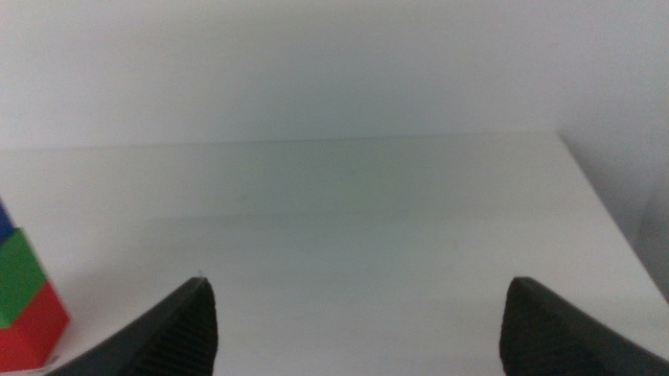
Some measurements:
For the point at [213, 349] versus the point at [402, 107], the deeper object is the point at [402, 107].
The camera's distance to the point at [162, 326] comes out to 9.0 centimetres.
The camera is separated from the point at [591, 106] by 61.2 centimetres.
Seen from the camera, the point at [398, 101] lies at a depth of 62.7 centimetres.
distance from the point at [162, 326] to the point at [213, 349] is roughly 3.0 centimetres
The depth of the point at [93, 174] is 62.3 centimetres.
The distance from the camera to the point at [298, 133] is 66.0 centimetres.
